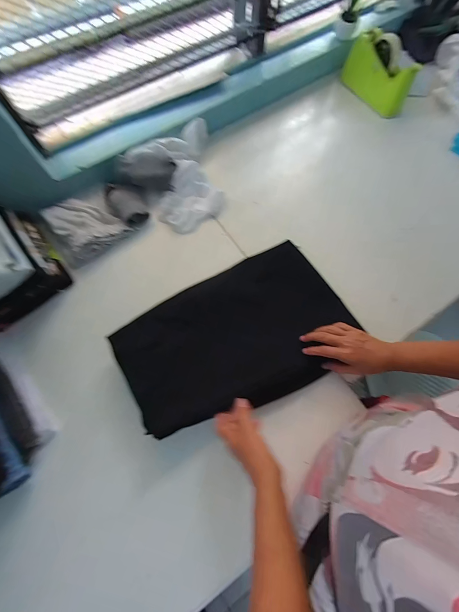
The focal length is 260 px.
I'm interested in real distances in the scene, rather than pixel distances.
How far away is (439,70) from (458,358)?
0.886 meters

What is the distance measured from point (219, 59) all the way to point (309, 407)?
0.870 meters

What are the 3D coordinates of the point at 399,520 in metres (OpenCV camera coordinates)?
(0.111, 0.141, 0.169)

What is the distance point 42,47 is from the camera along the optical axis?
0.483 metres

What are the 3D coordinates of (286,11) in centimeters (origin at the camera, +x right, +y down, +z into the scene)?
(14.9, -76.8, 67.4)

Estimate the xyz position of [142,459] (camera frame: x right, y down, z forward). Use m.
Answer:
(-0.172, 0.304, 0.512)

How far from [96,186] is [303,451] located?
0.695 m

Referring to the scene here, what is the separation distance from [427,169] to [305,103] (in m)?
0.382

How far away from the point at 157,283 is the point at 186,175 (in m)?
0.272

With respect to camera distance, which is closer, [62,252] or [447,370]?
[447,370]

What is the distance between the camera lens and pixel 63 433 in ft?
1.544

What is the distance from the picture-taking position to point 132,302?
20.85 inches

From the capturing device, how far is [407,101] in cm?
73.7

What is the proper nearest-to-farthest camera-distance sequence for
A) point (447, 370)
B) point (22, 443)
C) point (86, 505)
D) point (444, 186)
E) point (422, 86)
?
1. point (447, 370)
2. point (22, 443)
3. point (86, 505)
4. point (444, 186)
5. point (422, 86)

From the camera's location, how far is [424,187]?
68.2 cm

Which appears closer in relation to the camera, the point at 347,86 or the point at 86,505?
the point at 86,505

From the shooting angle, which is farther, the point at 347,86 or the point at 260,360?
the point at 347,86

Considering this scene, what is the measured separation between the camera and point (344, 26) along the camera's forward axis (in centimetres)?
66.6

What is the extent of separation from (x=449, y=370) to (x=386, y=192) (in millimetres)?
524

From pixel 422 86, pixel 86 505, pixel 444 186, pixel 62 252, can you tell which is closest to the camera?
pixel 86 505

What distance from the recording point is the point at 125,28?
53.1 cm

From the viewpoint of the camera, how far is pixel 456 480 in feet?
0.591

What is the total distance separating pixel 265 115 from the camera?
71.4cm
